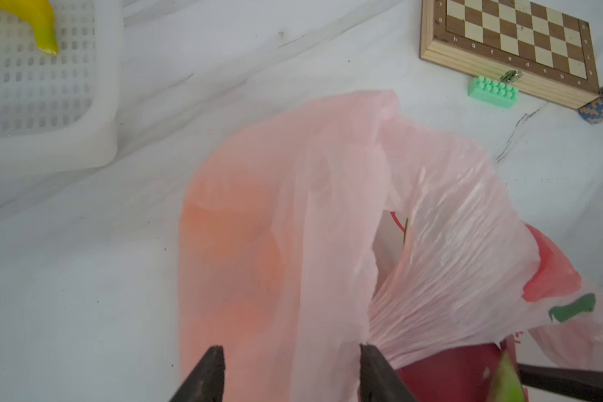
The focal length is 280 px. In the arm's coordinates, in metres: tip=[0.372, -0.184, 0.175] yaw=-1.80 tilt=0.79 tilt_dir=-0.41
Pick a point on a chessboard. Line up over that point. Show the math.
Chessboard: pixel (489, 33)
Where the gripper would land: (261, 324)
Offset right in the picture ≈ 0.277 m
Offset up in the picture ≈ 0.321 m
Picture right, in the arm's axes = (cos(yaw), sin(yaw)) = (cos(-1.80), sin(-1.80)) = (-0.227, -0.974)
Picture up, in the arm's axes = (-sin(yaw), cos(yaw)) = (0.974, -0.227)
Move = offset right * picture right + offset up * picture up = 0.277 * (-0.227, -0.974) + 0.321 * (0.974, -0.227) = (0.250, -0.343) m
Goal = tip + move = (0.372, -0.184) + (0.250, -0.343) = (0.622, -0.527) m
Length of the move = sqrt(0.250^2 + (-0.343)^2) = 0.424 m
Already lined up (within 0.02 m)? 0.424 >= 0.02, so no
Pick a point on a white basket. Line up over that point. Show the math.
White basket: pixel (4, 111)
Where the gripper would land: (261, 324)
Offset right in the picture ≈ -0.237 m
Offset up in the picture ≈ 0.172 m
Picture right, in the arm's axes = (cos(yaw), sin(yaw)) = (cos(-1.80), sin(-1.80)) = (-0.227, -0.974)
Picture up, in the arm's axes = (-sin(yaw), cos(yaw)) = (0.974, -0.227)
Move = offset right * picture right + offset up * picture up = -0.237 * (-0.227, -0.974) + 0.172 * (0.974, -0.227) = (0.221, 0.192) m
Goal = tip + move = (0.372, -0.184) + (0.221, 0.192) = (0.593, 0.008) m
Length of the move = sqrt(0.221^2 + 0.192^2) = 0.293 m
Already lined up (within 0.02 m)? 0.293 >= 0.02, so no
